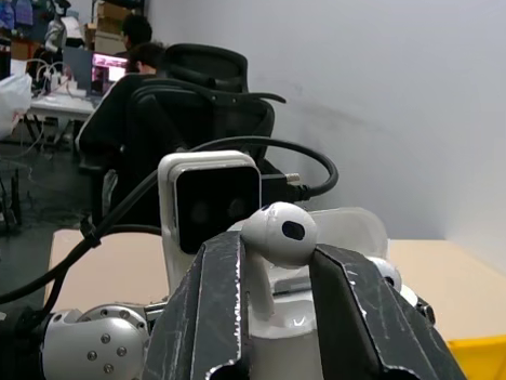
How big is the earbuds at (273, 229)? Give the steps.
Real span ≈ 1.7 cm
Edge pixels: (249, 217), (312, 249)
Span in the image = √((312 − 249)² + (249 − 217)²) = 71 px
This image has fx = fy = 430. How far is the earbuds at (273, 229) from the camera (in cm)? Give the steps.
Distance from the camera = focal length × real span / span in the image = 430 × 1.7 / 71 = 10.3 cm
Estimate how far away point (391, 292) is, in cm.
7.1
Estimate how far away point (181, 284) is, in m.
0.075
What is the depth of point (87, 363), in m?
0.243
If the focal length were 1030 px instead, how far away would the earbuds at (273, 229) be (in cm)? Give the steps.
Distance from the camera = focal length × real span / span in the image = 1030 × 1.7 / 71 = 24.7 cm
